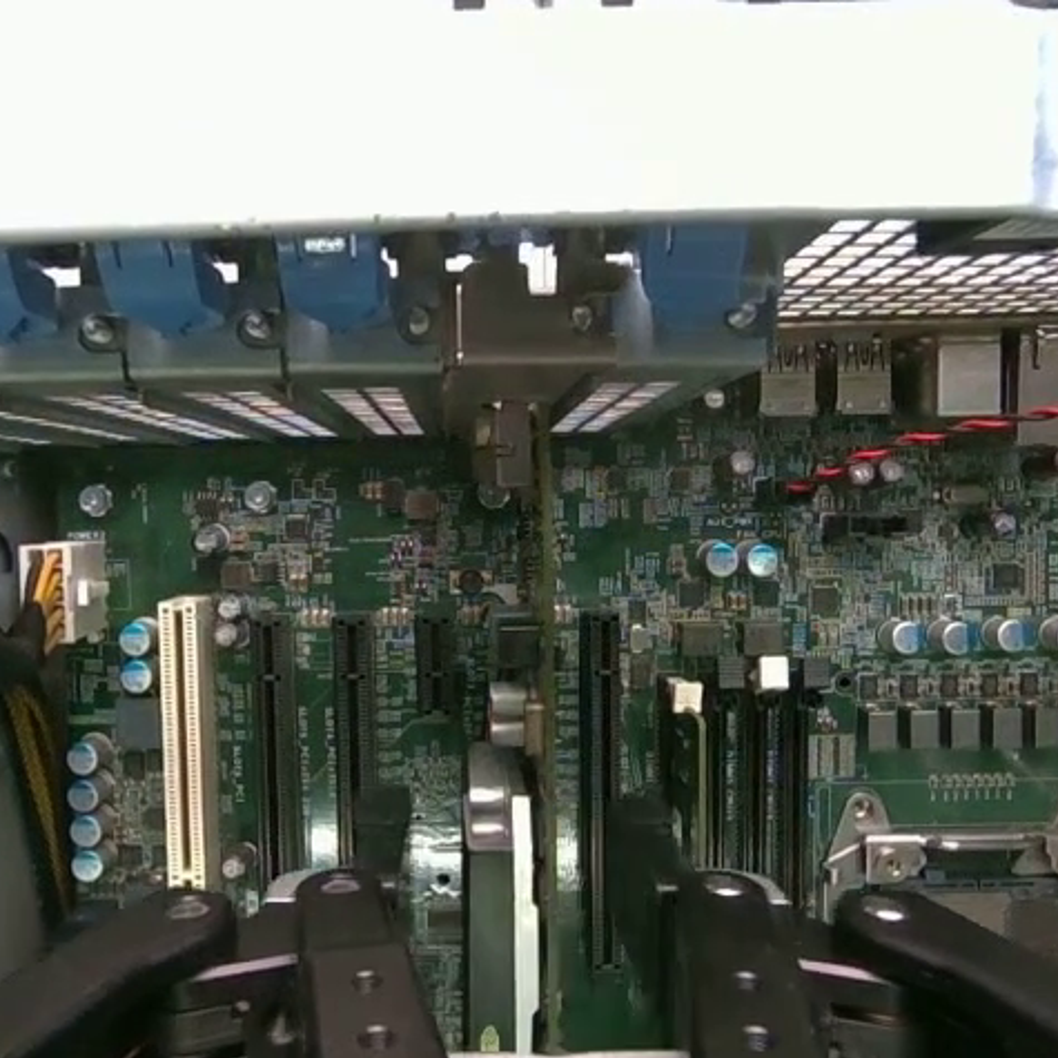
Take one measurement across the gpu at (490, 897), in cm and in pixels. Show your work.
Physical span ≈ 1.2 cm
Endpoints: (464, 897), (533, 897)
Span in pixels = 533 - 464 = 69 px
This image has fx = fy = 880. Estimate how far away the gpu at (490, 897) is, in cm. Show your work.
Depth = focal length * physical span / span in pixels = 880 * 1.2 / 69 = 15.3 cm
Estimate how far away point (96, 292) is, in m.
0.11
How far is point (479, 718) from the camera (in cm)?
22.2
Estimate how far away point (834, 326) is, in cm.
18.4
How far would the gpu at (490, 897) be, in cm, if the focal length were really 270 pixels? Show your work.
Depth = focal length * physical span / span in pixels = 270 * 1.2 / 69 = 4.7 cm
